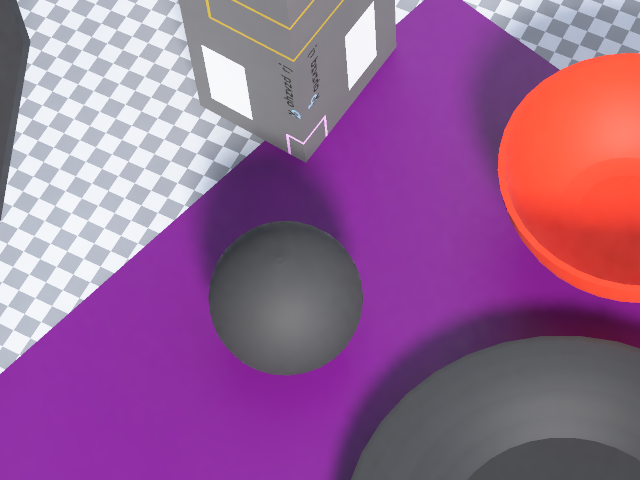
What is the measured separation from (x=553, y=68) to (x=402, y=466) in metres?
0.225

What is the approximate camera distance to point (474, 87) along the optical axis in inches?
33.09

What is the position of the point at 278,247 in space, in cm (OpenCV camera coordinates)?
(-1.7, 0.3, 72.6)

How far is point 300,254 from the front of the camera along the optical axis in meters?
0.725

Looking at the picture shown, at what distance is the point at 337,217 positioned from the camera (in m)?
0.809

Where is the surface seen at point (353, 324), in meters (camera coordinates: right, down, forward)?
(0.014, 0.036, 0.739)

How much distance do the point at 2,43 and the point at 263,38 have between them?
0.382ft

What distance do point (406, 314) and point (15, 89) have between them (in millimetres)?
200

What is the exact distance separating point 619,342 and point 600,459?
5.1 centimetres

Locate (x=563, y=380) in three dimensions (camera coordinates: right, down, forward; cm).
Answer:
(10.4, 6.0, 74.6)

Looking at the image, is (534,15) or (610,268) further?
(534,15)

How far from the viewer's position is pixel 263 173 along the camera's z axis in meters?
0.823

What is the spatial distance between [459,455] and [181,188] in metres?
0.190

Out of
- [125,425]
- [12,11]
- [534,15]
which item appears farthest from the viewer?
[534,15]

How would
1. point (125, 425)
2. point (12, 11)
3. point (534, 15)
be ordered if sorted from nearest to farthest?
point (12, 11) → point (125, 425) → point (534, 15)

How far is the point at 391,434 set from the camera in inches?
28.84

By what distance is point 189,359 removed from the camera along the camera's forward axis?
777 millimetres

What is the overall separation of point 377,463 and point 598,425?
0.097 m

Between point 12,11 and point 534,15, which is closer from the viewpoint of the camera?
point 12,11

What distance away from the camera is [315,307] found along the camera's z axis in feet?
2.364

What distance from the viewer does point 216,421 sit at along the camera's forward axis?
2.496 feet

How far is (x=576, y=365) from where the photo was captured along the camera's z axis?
2.449ft
